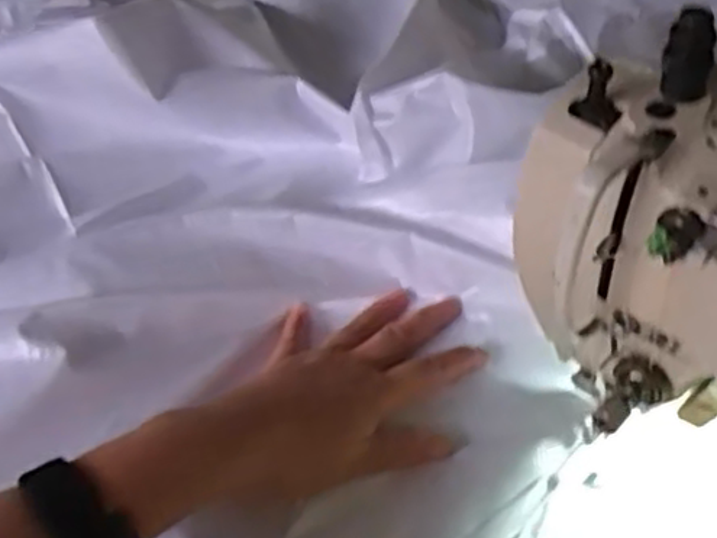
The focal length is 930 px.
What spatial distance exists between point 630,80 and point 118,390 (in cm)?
31.8

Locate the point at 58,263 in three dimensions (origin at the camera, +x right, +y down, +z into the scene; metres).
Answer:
(-0.172, -0.003, 0.575)

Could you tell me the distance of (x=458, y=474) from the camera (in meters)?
0.489

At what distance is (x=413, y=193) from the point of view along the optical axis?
0.590m

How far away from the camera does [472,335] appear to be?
552mm

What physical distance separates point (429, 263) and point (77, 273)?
7.96 inches

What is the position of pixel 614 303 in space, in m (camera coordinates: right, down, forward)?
(0.103, 0.014, 0.367)

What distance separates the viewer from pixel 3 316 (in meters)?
0.541

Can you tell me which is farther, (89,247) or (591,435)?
(89,247)

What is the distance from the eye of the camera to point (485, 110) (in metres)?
0.569

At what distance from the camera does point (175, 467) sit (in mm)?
436

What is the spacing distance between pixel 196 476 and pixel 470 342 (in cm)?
18.5

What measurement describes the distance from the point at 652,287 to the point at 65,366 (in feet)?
1.044

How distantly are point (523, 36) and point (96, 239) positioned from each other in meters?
0.383

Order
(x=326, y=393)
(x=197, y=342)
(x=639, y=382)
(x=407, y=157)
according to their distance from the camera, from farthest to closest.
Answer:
(x=407, y=157) > (x=197, y=342) > (x=326, y=393) > (x=639, y=382)

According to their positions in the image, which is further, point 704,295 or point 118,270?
point 118,270

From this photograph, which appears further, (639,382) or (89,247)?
(89,247)

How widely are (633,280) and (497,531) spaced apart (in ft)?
0.571

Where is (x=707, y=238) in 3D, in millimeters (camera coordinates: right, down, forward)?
(123, -11, 316)

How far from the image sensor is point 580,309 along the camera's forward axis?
37.4cm

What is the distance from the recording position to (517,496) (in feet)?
1.559

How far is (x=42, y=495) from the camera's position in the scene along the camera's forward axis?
1.378ft

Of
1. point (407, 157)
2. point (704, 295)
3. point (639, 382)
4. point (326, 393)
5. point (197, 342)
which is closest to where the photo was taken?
point (704, 295)
